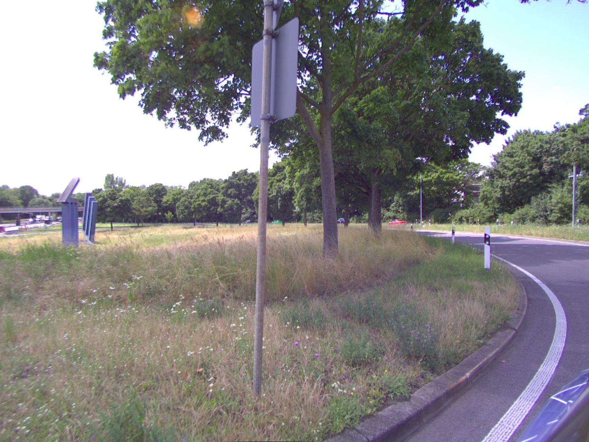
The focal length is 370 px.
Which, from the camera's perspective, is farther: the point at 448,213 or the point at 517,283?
the point at 448,213

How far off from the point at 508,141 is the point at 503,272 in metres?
64.7

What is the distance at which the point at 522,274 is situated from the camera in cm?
1046

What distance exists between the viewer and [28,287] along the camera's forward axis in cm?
538

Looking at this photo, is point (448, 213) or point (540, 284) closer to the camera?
point (540, 284)

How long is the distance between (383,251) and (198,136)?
277 inches

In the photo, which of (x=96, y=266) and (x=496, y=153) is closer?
(x=96, y=266)

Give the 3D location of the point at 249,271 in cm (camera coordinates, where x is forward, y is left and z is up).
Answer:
(646, 80, -86)

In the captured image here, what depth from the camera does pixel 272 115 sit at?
8.27 ft

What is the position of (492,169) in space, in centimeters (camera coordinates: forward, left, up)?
(5418, -2805, 705)

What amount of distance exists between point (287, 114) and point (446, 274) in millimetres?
7607

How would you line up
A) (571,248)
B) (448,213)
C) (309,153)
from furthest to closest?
(448,213) > (571,248) > (309,153)

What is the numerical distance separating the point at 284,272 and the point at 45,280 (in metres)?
3.97

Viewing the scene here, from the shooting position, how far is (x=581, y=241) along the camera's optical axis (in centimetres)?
2122

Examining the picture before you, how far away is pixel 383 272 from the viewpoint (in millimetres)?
8590

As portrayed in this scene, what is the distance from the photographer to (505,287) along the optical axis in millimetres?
7677

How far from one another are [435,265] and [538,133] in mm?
62574

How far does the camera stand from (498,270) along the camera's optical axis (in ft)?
30.7

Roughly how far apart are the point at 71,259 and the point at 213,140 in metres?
6.76

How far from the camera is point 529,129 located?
6186 cm

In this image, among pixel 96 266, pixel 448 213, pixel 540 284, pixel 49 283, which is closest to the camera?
pixel 49 283

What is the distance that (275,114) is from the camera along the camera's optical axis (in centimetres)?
254

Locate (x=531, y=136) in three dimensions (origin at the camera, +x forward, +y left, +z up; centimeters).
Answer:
(4997, -3082, 1066)
